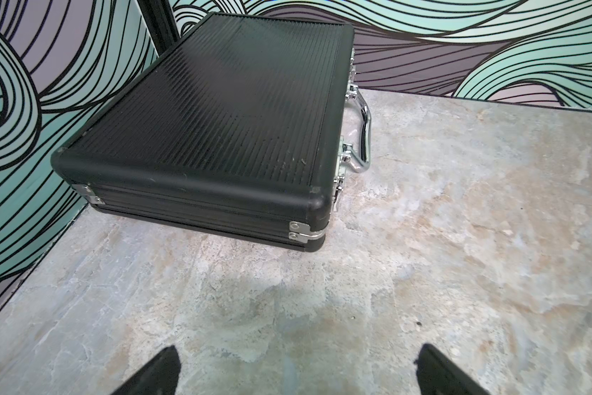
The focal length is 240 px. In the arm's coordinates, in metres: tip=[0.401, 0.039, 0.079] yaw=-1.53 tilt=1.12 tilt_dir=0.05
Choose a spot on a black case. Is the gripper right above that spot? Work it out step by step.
Black case: at (210, 148)
Going straight down, the gripper lands at: (299, 376)
Offset right in the picture: about -0.069 m
Offset up in the picture: about 0.139 m
Picture right, in the arm's axes = (cos(yaw), sin(yaw)) = (cos(-1.53), sin(-1.53)) = (0.041, -0.999)
Picture up, in the arm's axes = (-sin(yaw), cos(yaw)) = (0.999, 0.041)
Move = offset right * picture right + offset up * picture up = -0.069 * (0.041, -0.999) + 0.139 * (0.999, 0.041) = (0.136, 0.075) m
Goal = tip + move = (0.401, 0.039) + (0.136, 0.075) = (0.537, 0.114) m
Length of the move = sqrt(0.136^2 + 0.075^2) = 0.155 m
Lined up (within 0.02 m)? 0.155 >= 0.02, so no
